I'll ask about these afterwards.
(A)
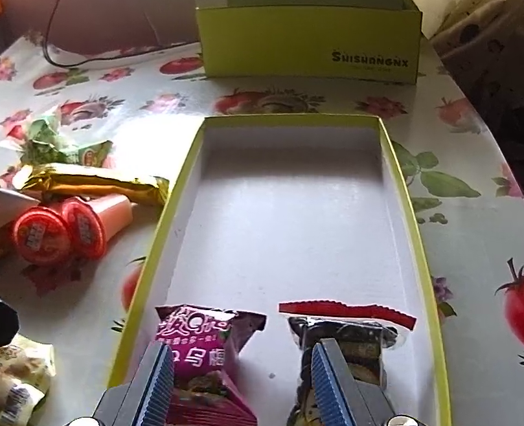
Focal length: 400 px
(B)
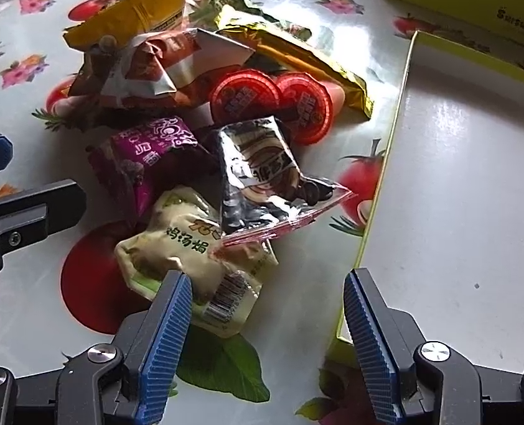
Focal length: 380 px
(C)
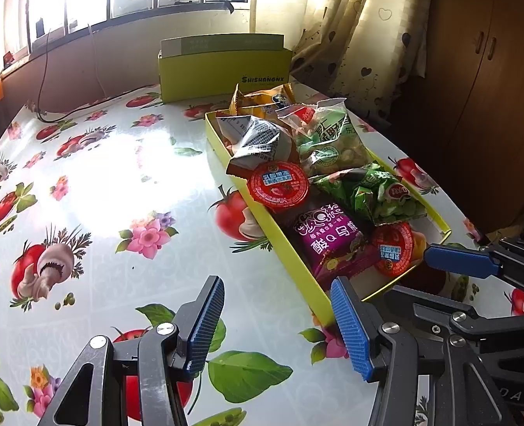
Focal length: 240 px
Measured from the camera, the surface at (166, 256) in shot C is 18.4 cm away.
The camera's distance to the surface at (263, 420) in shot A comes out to 17.7 cm.
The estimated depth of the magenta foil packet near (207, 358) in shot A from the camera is 16.7 cm.
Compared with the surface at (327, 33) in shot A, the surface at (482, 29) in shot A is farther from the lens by 11.0 cm.
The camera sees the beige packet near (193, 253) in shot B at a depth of 18.0 cm.
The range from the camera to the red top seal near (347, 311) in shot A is 18.4 cm.
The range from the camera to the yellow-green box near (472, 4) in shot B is 37.8 cm.
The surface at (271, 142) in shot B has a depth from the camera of 21.0 cm.
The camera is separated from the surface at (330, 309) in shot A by 18.6 cm.
